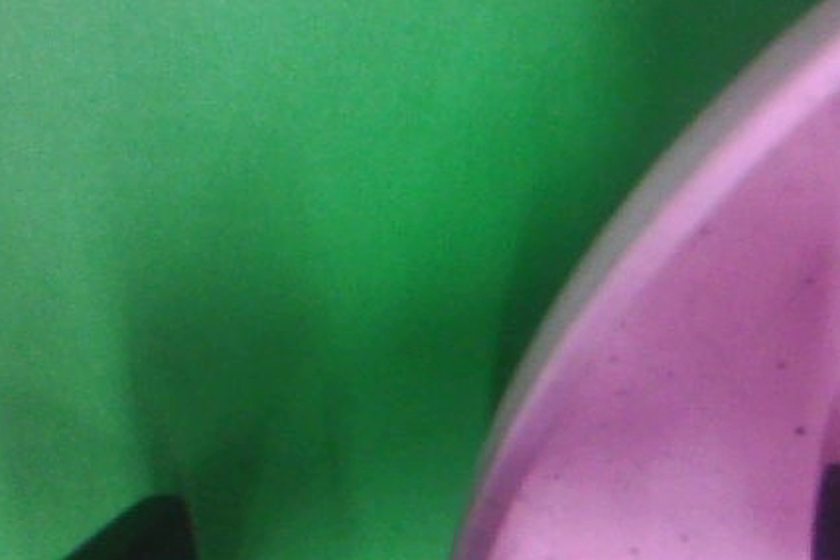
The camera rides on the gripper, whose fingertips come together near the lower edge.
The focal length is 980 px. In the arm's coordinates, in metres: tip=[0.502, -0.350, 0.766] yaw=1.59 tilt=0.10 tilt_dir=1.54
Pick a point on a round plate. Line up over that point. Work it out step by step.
Round plate: at (803, 369)
Going straight down, the gripper lands at: (486, 551)
Gap right in the picture ~ 0.036 m
Gap up in the picture ~ 0.024 m
Picture right, in the arm's axes = (cos(yaw), sin(yaw)) = (cos(1.59), sin(1.59)) = (-0.019, 1.000)
Picture up, in the arm's axes = (-sin(yaw), cos(yaw)) = (-1.000, -0.019)
Move = gap right * picture right + gap up * picture up = 0.036 * (-0.019, 1.000) + 0.024 * (-1.000, -0.019) = (-0.025, 0.036) m
Target = tip + move = (0.502, -0.350) + (-0.025, 0.036) = (0.477, -0.314) m
Distance to move = sqrt((-0.025)**2 + 0.036**2) = 0.044 m
Lined up before moving (within 0.02 m)? 0.044 >= 0.02, so no
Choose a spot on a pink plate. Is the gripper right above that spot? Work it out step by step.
Pink plate: at (839, 312)
Going straight down, the gripper lands at: (486, 551)
Gap right in the picture ~ 0.040 m
Gap up in the picture ~ 0.031 m
Picture right, in the arm's axes = (cos(yaw), sin(yaw)) = (cos(1.59), sin(1.59)) = (-0.019, 1.000)
Picture up, in the arm's axes = (-sin(yaw), cos(yaw)) = (-1.000, -0.019)
Move = gap right * picture right + gap up * picture up = 0.040 * (-0.019, 1.000) + 0.031 * (-1.000, -0.019) = (-0.032, 0.039) m
Target = tip + move = (0.502, -0.350) + (-0.032, 0.039) = (0.470, -0.311) m
Distance to move = sqrt((-0.032)**2 + 0.039**2) = 0.050 m
Lined up (within 0.02 m)? 0.050 >= 0.02, so no
